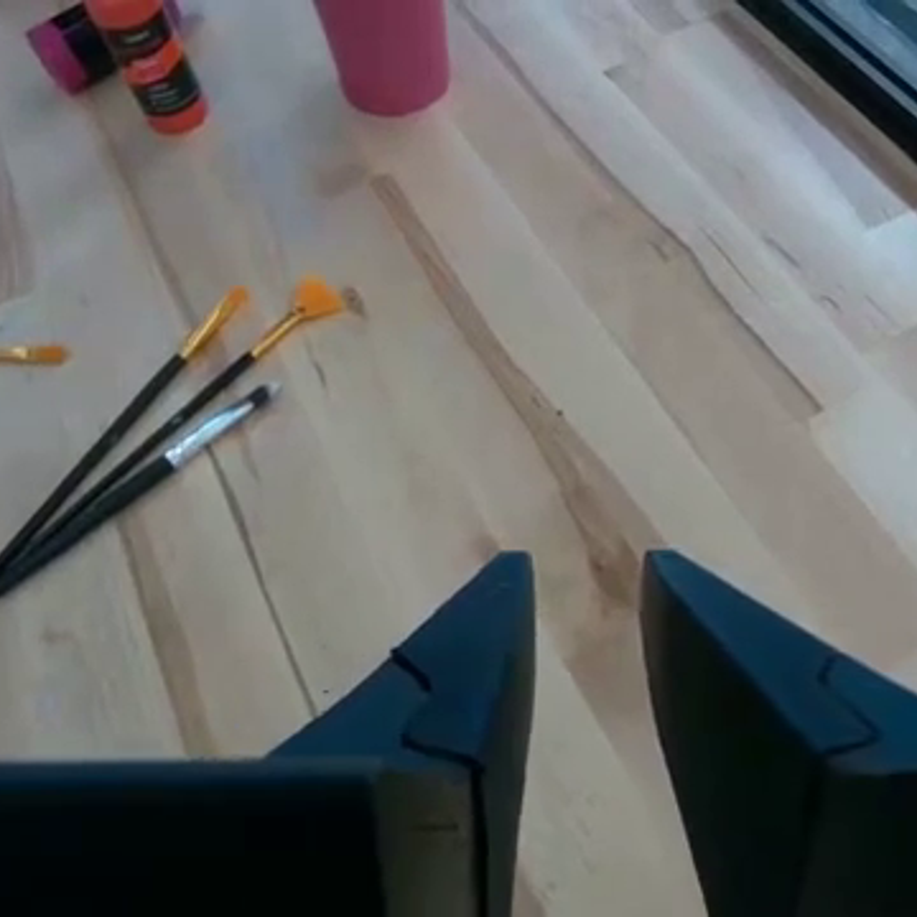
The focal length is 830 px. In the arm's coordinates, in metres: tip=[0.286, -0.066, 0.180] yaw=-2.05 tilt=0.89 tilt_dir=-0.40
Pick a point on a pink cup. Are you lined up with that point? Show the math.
Pink cup: at (396, 52)
Spot straight below the gripper: (616, 801)
Gap right in the image ≈ -0.089 m
Gap up in the image ≈ 0.339 m
Image right, in the arm's axes = (cos(yaw), sin(yaw)) = (cos(-2.05), sin(-2.05)) = (-0.461, -0.887)
Image up, in the arm's axes = (-sin(yaw), cos(yaw)) = (0.887, -0.461)
Move = gap right * image right + gap up * image up = -0.089 * (-0.461, -0.887) + 0.339 * (0.887, -0.461) = (0.342, -0.077) m
New position = tip + move = (0.286, -0.066) + (0.342, -0.077) = (0.628, -0.143) m
Distance to move = sqrt(0.342^2 + (-0.077)^2) = 0.351 m
Lined up (within 0.02 m)? 0.351 >= 0.02, so no
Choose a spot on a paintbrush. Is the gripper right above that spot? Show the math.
Paintbrush: at (118, 497)
Spot straight below the gripper: (616, 801)
Gap right in the image ≈ -0.193 m
Gap up in the image ≈ 0.113 m
Image right, in the arm's axes = (cos(yaw), sin(yaw)) = (cos(-2.05), sin(-2.05)) = (-0.461, -0.887)
Image up, in the arm's axes = (-sin(yaw), cos(yaw)) = (0.887, -0.461)
Move = gap right * image right + gap up * image up = -0.193 * (-0.461, -0.887) + 0.113 * (0.887, -0.461) = (0.189, 0.119) m
New position = tip + move = (0.286, -0.066) + (0.189, 0.119) = (0.475, 0.053) m
Distance to move = sqrt(0.189^2 + 0.119^2) = 0.223 m
Lined up (within 0.02 m)? 0.223 >= 0.02, so no
